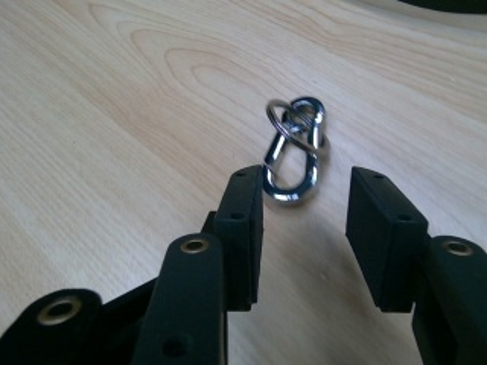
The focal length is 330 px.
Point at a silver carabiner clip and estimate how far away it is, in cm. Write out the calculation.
Location: (300, 125)
Endpoints: (268, 149), (327, 149)
Apparent size = 327 − 268 = 59 px
Actual size ≈ 2.4 cm
Depth = focal length × actual size ÷ apparent size = 330 × 2.4 ÷ 59 = 13.4 cm
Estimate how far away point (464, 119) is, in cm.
13.2
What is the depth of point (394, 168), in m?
0.128
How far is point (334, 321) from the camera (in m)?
0.107
